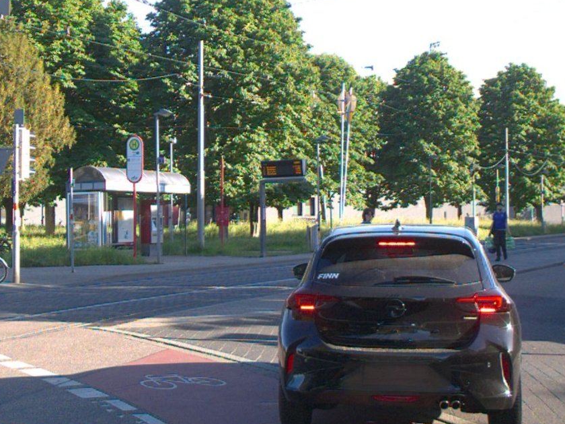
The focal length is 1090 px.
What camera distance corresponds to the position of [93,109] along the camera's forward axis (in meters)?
54.4

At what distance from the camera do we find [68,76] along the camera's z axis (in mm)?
50055

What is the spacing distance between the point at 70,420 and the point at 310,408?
6.38 feet

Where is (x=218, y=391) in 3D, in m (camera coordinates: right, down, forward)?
(-0.58, 1.53, 9.71)

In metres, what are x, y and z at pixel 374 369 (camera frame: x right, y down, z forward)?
(0.60, 0.99, 7.26)

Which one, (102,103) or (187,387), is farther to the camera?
(102,103)

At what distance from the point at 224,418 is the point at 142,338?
520 centimetres

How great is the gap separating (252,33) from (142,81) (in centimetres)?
582

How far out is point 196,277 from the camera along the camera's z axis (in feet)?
88.1

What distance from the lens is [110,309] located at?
58.3 feet

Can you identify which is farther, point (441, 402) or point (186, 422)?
point (186, 422)

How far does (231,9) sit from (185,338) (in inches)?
1548

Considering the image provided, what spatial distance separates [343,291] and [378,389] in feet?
2.19

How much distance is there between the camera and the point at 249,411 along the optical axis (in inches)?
343

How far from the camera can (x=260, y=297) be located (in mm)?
19939

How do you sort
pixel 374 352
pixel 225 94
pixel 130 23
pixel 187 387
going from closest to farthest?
pixel 374 352 → pixel 187 387 → pixel 225 94 → pixel 130 23

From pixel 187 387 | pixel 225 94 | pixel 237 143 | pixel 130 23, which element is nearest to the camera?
pixel 187 387

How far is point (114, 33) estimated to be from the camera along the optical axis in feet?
194

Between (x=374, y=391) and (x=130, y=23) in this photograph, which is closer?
(x=374, y=391)

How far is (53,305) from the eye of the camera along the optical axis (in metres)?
18.5

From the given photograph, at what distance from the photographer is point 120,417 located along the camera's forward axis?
27.7ft

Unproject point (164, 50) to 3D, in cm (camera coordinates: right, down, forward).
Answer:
(-552, -717, 5050)

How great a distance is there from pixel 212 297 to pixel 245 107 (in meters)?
31.2
